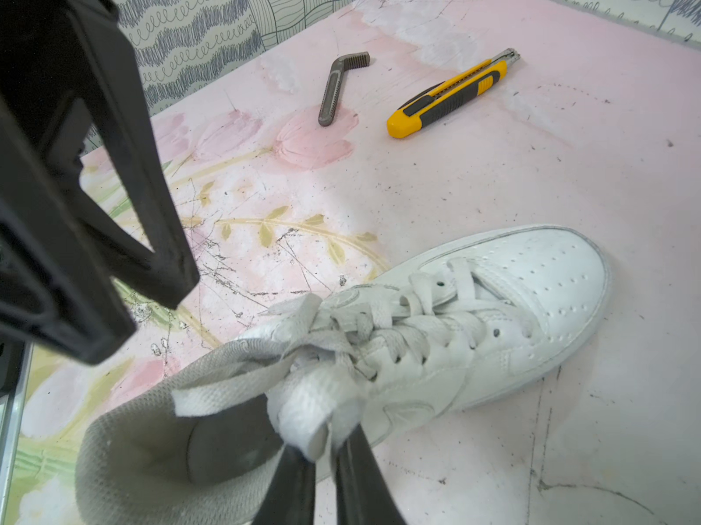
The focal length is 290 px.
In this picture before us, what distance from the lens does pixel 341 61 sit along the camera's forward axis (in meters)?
0.391

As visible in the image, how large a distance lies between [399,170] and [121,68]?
0.250m

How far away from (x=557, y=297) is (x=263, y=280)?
8.47 inches

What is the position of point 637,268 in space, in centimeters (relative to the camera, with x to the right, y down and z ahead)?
(19.3, 0.3, 22.0)

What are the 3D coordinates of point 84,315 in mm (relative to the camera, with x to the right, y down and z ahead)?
(-57, 11, 58)

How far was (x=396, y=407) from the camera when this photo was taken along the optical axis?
0.132 meters

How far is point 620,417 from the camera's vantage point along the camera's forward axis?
184mm

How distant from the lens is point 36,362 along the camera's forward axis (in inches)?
10.60

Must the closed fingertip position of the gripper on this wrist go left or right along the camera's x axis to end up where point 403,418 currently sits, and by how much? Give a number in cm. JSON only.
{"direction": "right", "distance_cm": 3.2}

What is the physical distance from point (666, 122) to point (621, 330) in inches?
7.37

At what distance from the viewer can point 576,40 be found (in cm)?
34.0

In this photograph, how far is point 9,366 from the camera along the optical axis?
0.858ft

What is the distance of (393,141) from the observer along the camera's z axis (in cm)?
32.1

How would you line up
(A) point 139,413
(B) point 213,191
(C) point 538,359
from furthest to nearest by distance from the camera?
1. (B) point 213,191
2. (C) point 538,359
3. (A) point 139,413

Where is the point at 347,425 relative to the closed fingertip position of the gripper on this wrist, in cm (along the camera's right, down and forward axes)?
(0.8, -0.6, -1.2)

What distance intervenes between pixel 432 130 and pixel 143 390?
360 mm

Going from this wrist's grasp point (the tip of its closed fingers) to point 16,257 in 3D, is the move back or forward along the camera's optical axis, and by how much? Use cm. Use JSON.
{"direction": "back", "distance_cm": 4.4}

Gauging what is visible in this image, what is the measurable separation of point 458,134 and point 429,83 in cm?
9.2

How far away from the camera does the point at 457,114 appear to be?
32.1 centimetres

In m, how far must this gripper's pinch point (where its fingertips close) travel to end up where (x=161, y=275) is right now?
0.068

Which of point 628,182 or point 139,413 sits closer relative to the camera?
point 139,413

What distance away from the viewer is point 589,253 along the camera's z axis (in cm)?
17.8

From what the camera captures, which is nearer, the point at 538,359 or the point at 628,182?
the point at 538,359

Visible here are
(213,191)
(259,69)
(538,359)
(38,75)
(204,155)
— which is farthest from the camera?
(259,69)

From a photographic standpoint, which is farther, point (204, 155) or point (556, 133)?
point (204, 155)

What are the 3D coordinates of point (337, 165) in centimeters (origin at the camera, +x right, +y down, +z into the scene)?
(-1.6, -9.9, 32.0)
